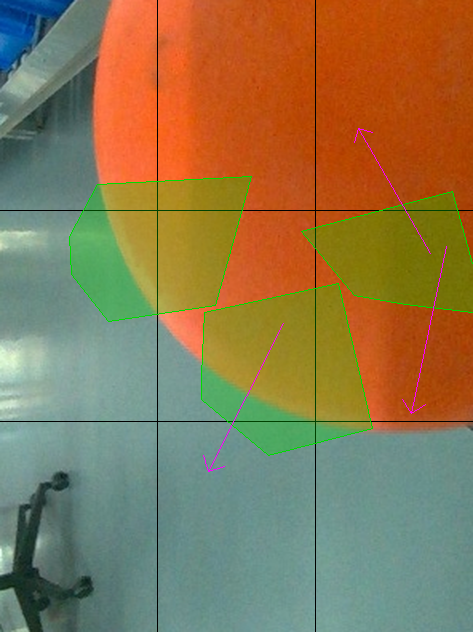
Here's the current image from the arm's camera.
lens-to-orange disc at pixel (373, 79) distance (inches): 2.4
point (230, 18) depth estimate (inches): 2.6
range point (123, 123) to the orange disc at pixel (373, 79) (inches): 1.2
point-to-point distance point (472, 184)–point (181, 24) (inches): 1.4
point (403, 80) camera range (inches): 2.3
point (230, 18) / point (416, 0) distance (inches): 0.8
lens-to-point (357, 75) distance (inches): 2.4
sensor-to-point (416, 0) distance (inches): 2.3
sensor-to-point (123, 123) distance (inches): 3.0
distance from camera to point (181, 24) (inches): 2.7
